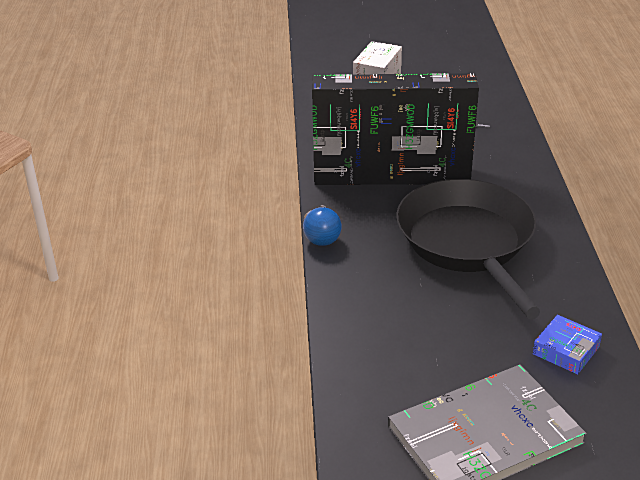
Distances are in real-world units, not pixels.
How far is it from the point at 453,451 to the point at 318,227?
506 mm

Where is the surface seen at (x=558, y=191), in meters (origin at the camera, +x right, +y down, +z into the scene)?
(0.445, -0.091, 1.882)

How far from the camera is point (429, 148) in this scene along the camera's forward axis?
1860 mm

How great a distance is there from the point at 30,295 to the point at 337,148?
4.615ft

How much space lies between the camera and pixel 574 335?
1.52m

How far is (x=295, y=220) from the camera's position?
3.19 metres

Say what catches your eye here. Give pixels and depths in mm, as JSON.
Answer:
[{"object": "box", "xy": [393, 128], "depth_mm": 1835}]

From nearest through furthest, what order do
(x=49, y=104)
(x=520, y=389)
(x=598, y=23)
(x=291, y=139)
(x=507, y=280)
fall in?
(x=520, y=389), (x=507, y=280), (x=291, y=139), (x=49, y=104), (x=598, y=23)

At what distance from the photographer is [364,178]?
1.90 meters

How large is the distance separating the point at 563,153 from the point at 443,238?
6.077 ft

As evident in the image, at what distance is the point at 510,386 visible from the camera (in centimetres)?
145.1

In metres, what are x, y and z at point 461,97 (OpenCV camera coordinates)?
(0.252, -0.254, 1.795)

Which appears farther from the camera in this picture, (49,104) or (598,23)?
(598,23)

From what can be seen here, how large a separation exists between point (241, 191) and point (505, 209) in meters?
1.63

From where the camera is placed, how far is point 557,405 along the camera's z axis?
4.658 feet

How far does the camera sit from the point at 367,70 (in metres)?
1.95

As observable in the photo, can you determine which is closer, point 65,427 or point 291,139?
point 65,427

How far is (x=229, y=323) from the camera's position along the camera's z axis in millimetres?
2805
